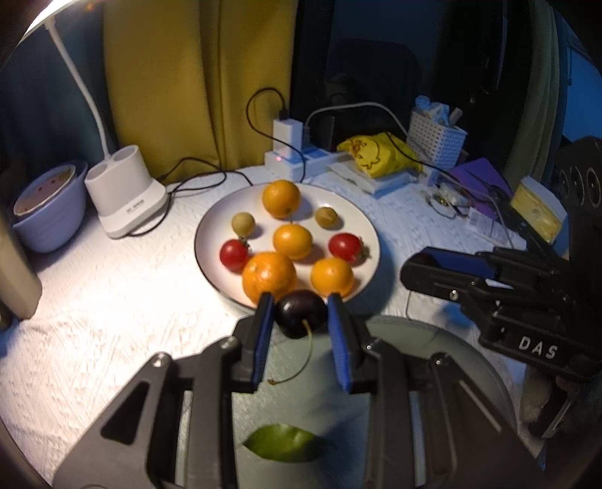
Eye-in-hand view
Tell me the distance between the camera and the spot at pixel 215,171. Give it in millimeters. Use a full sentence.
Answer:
The picture puts the spot at pixel 215,171 at a depth of 350 millimetres.
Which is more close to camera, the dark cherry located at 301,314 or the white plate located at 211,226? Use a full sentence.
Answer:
Of the dark cherry located at 301,314 and the white plate located at 211,226, the one in front from the camera's view is the dark cherry.
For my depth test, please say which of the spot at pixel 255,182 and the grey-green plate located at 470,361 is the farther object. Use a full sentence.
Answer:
Of the spot at pixel 255,182 and the grey-green plate located at 470,361, the one farther from the camera is the spot at pixel 255,182.
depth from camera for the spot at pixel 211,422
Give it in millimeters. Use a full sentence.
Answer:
The spot at pixel 211,422 appears at a camera distance of 43 millimetres.
